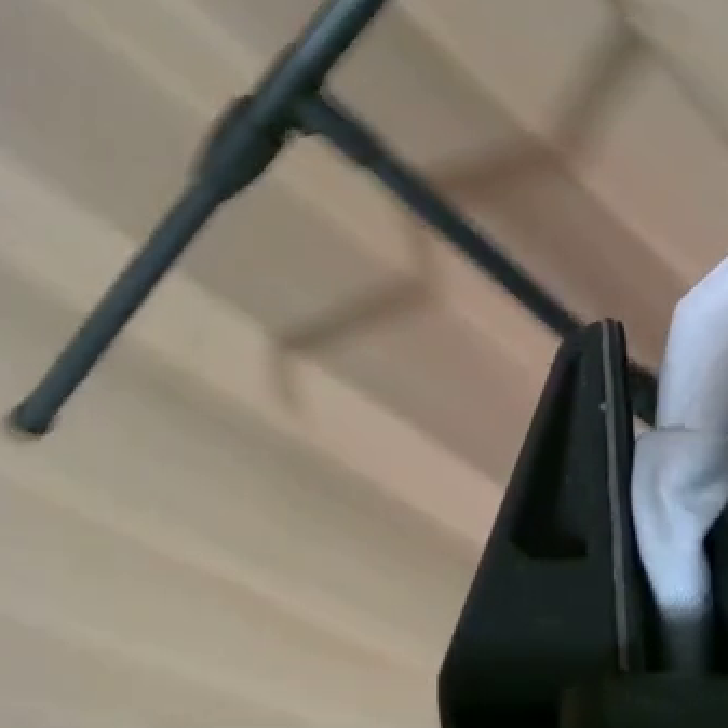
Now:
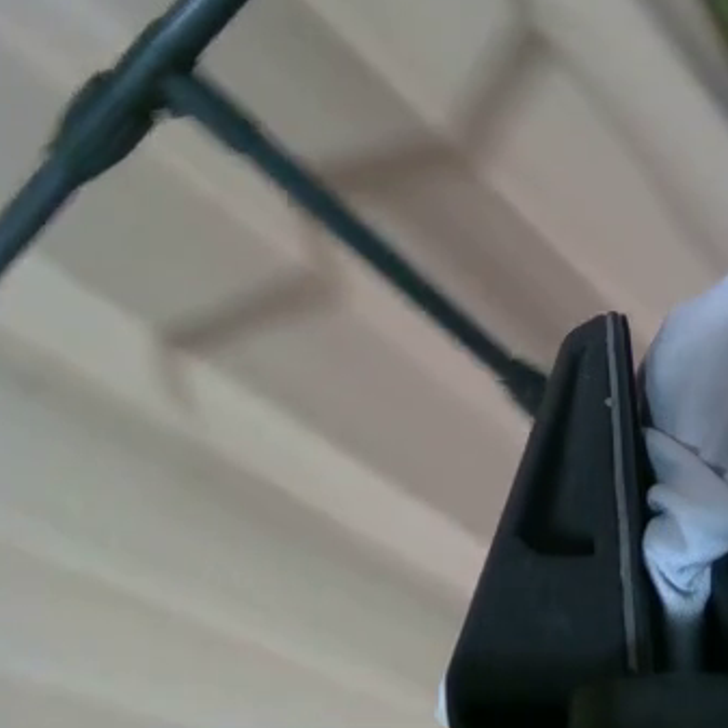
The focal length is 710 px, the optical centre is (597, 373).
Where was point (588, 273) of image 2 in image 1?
[684, 269]
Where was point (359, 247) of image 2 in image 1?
[473, 251]
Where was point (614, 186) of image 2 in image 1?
[710, 181]
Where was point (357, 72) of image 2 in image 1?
[459, 81]
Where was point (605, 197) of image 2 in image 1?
[701, 192]
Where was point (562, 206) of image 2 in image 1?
[658, 203]
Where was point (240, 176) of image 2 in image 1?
[352, 187]
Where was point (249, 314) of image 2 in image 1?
[361, 319]
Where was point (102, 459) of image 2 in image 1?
[231, 458]
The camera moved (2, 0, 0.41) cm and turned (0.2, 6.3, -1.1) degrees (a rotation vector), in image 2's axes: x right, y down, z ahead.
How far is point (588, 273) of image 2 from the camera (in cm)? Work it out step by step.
Same point in image 1: (684, 269)
Lens distortion: small
Corrected for the turn = (684, 269) rotated by (-0.2, -6.3, 1.1) degrees = (607, 273)
Parallax in x = 607 - 588 = 19 px
Pixels from centre = 607 - 597 = 10 px
Depth = (focal length * move right - pixels from centre * move ahead) / parallax = (710 * 2 - 10 * 0.41) / 19 = (1420 - 4.1) / 19 = 1415.9 / 19 = 74.5 cm
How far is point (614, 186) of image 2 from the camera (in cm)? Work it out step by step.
Same point in image 1: (710, 181)
Lens distortion: small
Corrected for the turn = (710, 181) rotated by (-0.2, -6.3, 1.1) degrees = (635, 187)
Parallax in x = 635 - 614 = 21 px
Pixels from centre = 635 - 597 = 38 px
Depth = (focal length * move right - pixels from centre * move ahead) / parallax = (710 * 2 - 38 * 0.41) / 21 = (1420 - 15.58) / 21 = 1404.42 / 21 = 66.9 cm
